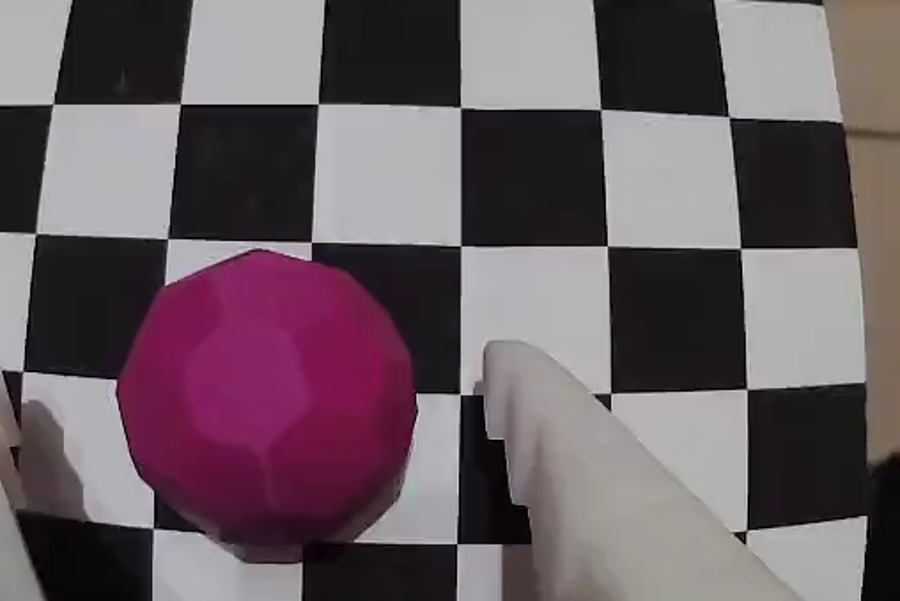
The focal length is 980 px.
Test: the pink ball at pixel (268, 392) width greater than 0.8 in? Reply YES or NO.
YES.
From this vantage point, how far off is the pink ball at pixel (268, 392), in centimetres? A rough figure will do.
10 cm.
